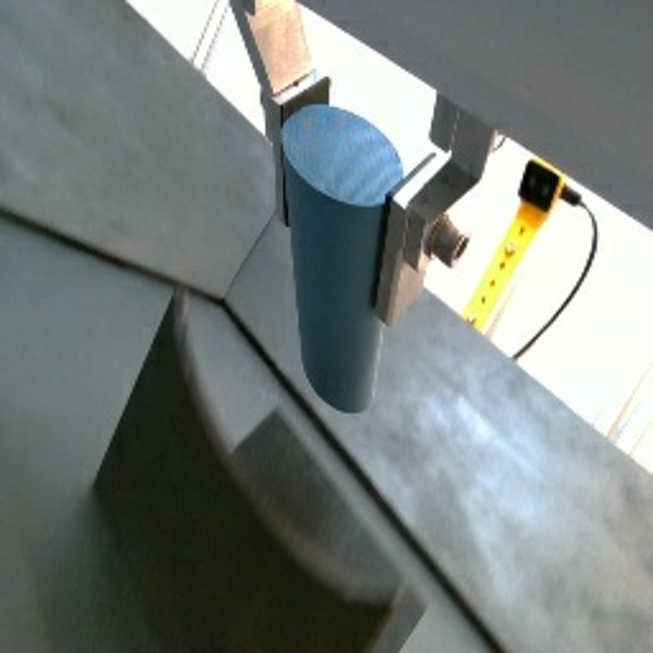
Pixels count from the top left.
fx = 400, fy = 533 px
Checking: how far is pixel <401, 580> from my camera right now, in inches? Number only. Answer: 7.8
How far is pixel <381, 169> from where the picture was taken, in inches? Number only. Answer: 4.6
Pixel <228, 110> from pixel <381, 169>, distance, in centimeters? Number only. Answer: 45.2
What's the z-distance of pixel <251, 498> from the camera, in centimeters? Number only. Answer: 12.9
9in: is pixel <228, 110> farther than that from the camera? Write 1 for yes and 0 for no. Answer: 1
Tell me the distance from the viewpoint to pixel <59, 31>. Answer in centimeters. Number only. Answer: 33.6
